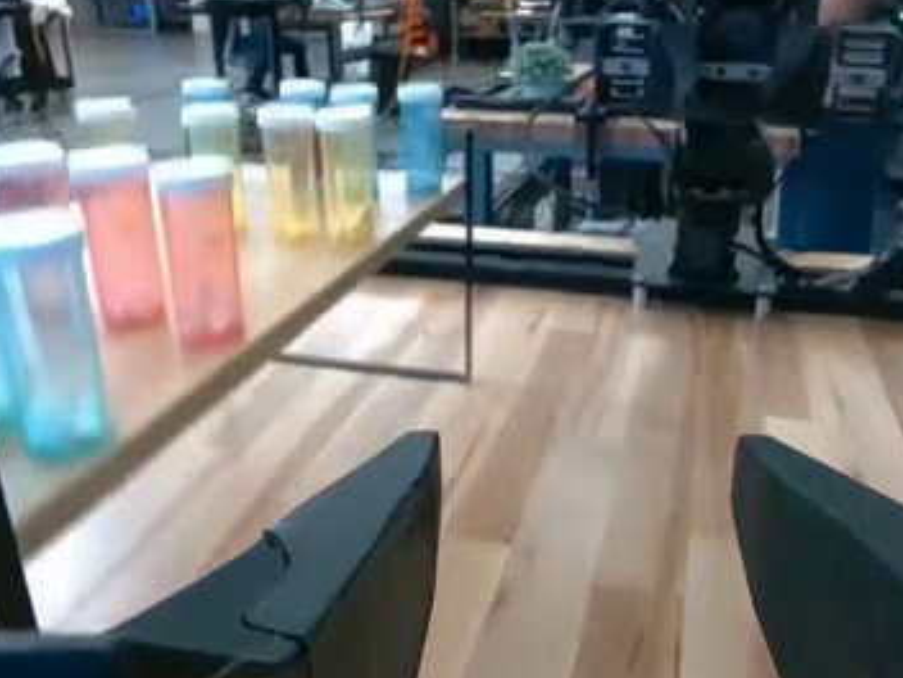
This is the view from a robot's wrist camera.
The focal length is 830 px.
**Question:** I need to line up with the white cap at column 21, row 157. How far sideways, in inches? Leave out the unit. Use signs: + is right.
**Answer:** -7.5

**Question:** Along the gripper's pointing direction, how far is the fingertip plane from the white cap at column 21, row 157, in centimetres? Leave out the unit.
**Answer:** 19.9

